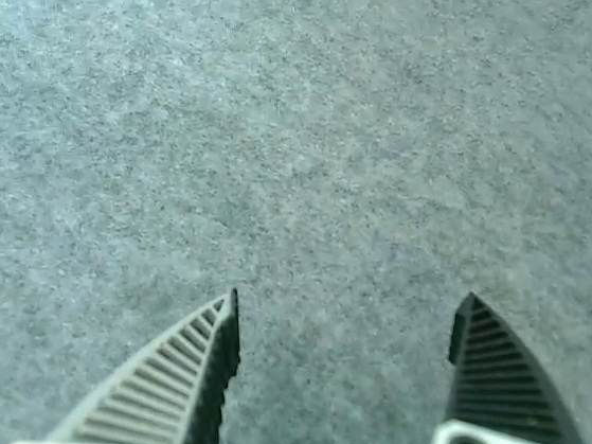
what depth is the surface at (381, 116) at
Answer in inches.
~8.3 in.
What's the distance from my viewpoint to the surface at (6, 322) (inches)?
~5.5 in.
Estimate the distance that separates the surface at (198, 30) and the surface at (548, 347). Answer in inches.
~7.5 in.
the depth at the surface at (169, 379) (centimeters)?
~8.9 cm.
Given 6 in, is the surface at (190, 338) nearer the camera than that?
Yes.
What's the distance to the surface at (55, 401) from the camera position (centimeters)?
~13.5 cm.
